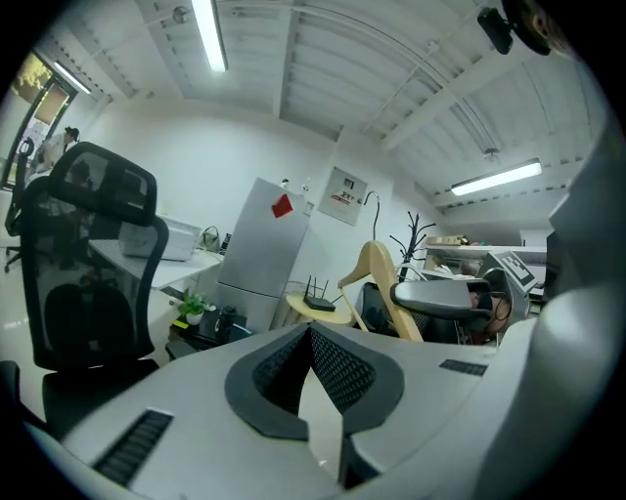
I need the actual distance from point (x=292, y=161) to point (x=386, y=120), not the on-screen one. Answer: Straight-line distance, point (x=292, y=161) to point (x=386, y=120): 129.8 cm.
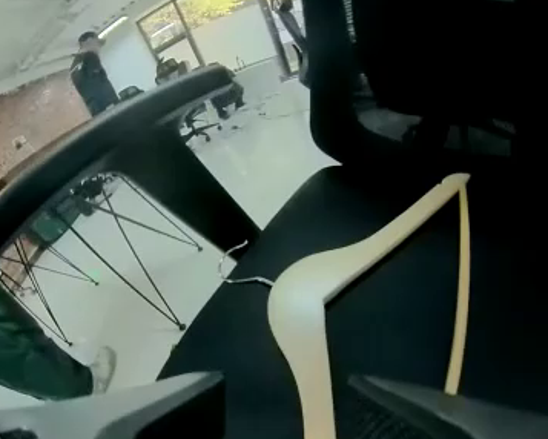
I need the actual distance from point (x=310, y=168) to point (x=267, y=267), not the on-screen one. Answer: Straight-line distance, point (x=310, y=168) to point (x=267, y=267): 138.2 cm.
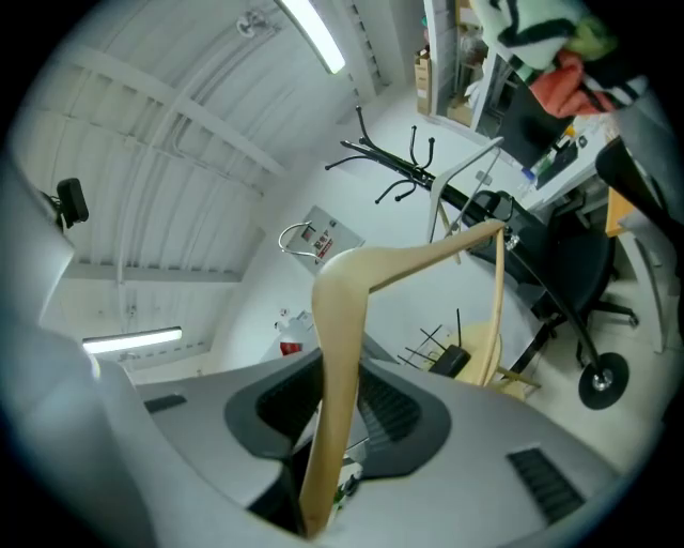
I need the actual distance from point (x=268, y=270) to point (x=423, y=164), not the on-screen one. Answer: Straight-line distance, point (x=268, y=270) to point (x=423, y=164): 194.1 cm.
